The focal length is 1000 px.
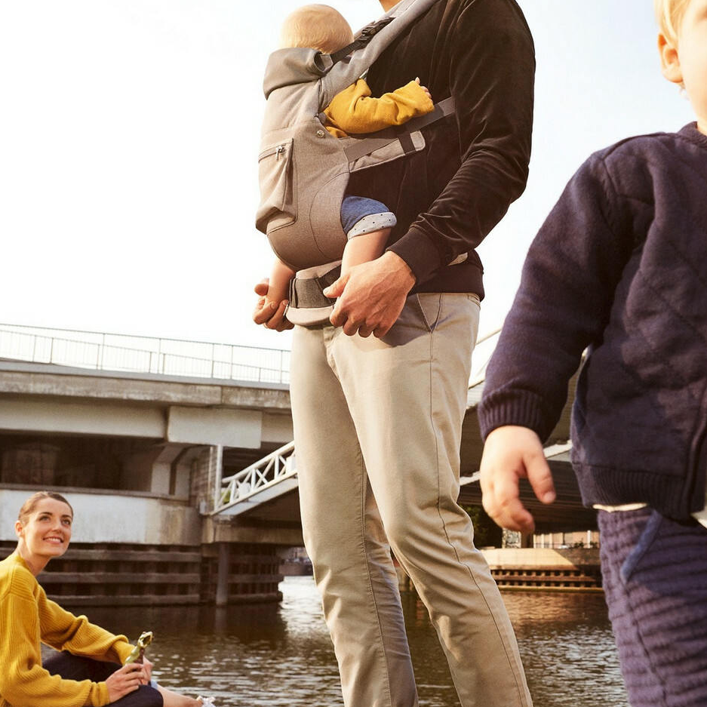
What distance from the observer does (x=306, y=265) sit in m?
2.54

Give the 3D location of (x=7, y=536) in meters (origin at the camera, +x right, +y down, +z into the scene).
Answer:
(-7.33, 3.89, 21.85)

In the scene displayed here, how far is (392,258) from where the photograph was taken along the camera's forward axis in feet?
7.54

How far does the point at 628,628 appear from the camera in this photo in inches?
51.0

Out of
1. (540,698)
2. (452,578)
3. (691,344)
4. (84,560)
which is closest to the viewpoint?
(691,344)

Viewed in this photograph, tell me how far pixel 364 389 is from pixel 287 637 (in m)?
13.6

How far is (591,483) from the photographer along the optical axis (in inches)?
54.2

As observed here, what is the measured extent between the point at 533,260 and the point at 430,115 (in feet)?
3.72

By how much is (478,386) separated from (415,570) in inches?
714

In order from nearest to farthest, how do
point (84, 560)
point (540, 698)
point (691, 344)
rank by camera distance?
1. point (691, 344)
2. point (540, 698)
3. point (84, 560)

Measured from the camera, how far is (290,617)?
21167mm

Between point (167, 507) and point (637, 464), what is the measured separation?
23799 mm

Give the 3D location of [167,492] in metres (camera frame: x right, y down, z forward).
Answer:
(-4.97, 3.73, 27.28)

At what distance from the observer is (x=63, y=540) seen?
371 centimetres

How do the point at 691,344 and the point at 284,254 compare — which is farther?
the point at 284,254

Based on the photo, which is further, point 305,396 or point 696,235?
point 305,396

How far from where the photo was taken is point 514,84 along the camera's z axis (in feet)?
8.22

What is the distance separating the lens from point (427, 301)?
2429 millimetres

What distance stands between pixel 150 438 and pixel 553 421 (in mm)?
25112

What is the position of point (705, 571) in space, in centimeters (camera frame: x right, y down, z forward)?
(44, 27, 123)

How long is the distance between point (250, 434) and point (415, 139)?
23.9 metres

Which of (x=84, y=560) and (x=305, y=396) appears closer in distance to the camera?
(x=305, y=396)

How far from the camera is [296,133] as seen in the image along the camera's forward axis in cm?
249
